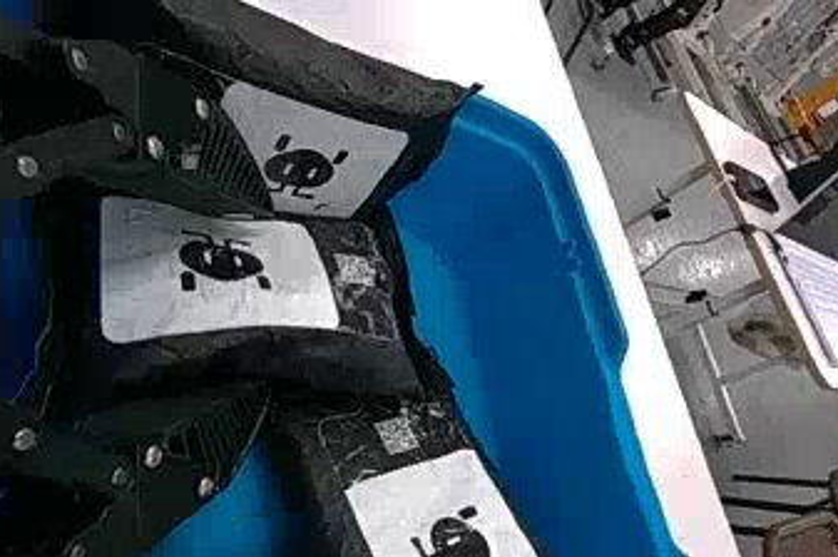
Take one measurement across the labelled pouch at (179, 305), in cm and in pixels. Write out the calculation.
Actual size ≈ 10.0 cm
Opposite edges: (53, 305), (391, 305)
Size in pixels = 391 - 53 = 338 px
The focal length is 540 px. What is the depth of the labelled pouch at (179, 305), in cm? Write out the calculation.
Distance = focal length × actual size / size in pixels = 540 × 10.0 / 338 = 16.0 cm
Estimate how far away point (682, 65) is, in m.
3.67
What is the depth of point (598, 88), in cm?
271.8
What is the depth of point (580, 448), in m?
0.23
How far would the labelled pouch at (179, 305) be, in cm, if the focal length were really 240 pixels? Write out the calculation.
Distance = focal length × actual size / size in pixels = 240 × 10.0 / 338 = 7.1 cm
